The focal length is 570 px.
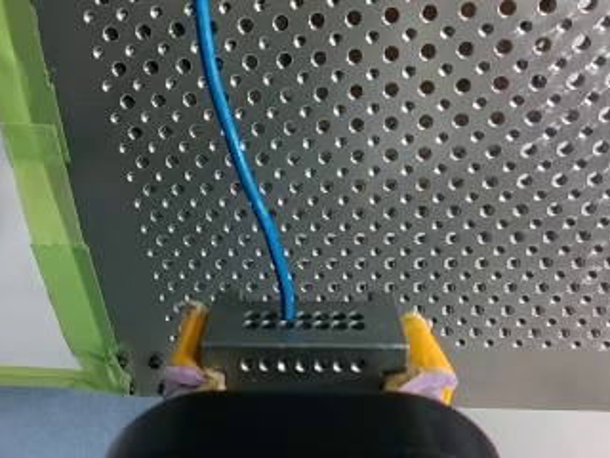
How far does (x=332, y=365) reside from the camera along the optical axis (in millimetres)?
114

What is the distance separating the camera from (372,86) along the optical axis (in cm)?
33.4

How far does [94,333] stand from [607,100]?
394 mm

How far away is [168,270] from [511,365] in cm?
26.3

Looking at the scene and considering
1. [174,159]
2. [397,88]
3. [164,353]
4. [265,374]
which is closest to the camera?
[265,374]

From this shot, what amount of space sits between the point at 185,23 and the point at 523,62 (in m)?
0.19

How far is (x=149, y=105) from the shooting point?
1.163 feet

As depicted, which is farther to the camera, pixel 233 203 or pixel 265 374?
pixel 233 203

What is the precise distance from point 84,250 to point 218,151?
135mm

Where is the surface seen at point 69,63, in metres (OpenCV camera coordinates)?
(-0.141, -0.099, 0.347)

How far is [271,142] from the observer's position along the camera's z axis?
358 millimetres

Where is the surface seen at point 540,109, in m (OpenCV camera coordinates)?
(0.133, -0.067, 0.330)

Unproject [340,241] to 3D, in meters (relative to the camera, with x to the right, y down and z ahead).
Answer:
(0.024, 0.008, 0.388)

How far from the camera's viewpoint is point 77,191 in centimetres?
39.2

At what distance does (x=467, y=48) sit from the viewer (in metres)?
0.32

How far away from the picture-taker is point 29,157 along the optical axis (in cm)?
38.2

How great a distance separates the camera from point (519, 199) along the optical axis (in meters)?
0.36

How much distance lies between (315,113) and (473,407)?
10.50 inches

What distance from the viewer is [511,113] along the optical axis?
333 millimetres

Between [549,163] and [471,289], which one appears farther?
[471,289]

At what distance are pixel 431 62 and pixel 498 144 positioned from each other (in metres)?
0.06

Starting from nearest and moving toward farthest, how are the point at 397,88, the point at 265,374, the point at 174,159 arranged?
the point at 265,374, the point at 397,88, the point at 174,159

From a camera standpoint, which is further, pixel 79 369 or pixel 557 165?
pixel 79 369
